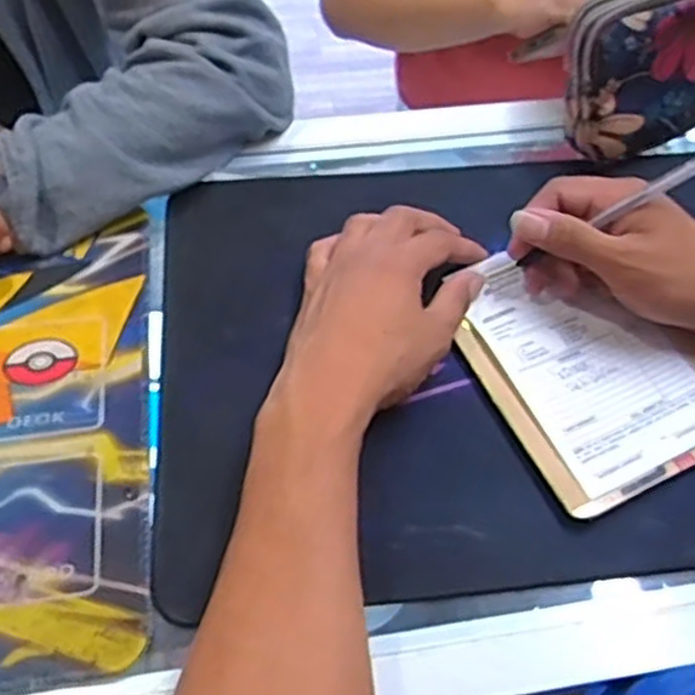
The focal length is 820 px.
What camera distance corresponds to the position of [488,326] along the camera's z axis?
497mm

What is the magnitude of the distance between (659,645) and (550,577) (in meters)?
0.061

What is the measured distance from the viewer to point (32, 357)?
0.497 metres

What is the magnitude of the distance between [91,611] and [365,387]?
0.176 m

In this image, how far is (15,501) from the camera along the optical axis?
0.451 m

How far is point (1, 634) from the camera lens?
1.368 ft

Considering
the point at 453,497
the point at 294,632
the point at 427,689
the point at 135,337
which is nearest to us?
the point at 294,632

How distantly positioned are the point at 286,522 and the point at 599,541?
170mm

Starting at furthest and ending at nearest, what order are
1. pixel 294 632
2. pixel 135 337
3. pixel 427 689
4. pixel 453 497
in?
pixel 135 337 → pixel 453 497 → pixel 427 689 → pixel 294 632

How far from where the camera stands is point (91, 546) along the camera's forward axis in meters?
0.439

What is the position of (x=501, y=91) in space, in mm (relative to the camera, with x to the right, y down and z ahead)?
(162, -269, 843)

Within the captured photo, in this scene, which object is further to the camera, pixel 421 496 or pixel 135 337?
pixel 135 337

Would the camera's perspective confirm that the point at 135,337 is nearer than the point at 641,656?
No

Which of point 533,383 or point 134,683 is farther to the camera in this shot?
point 533,383

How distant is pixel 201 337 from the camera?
0.510m

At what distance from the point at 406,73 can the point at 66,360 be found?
1.752ft

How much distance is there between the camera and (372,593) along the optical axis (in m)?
0.425

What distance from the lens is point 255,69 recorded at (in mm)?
550

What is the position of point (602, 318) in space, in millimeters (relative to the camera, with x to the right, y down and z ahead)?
(158, -18, 502)

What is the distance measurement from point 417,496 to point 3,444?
0.233 meters

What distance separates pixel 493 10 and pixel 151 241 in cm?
31.7

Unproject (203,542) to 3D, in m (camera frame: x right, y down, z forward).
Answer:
(-0.076, 0.103, 0.448)

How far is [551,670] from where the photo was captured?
1.347 ft
